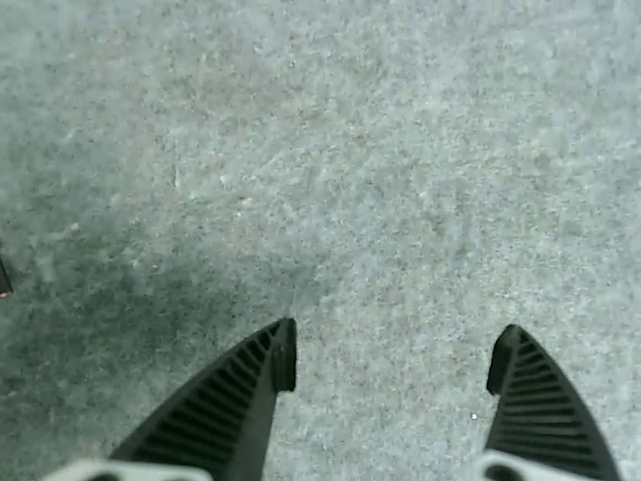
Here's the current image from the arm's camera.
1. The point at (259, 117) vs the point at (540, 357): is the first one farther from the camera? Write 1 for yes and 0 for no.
1
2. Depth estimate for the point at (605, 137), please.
22 centimetres.
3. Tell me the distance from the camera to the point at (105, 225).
21 centimetres.
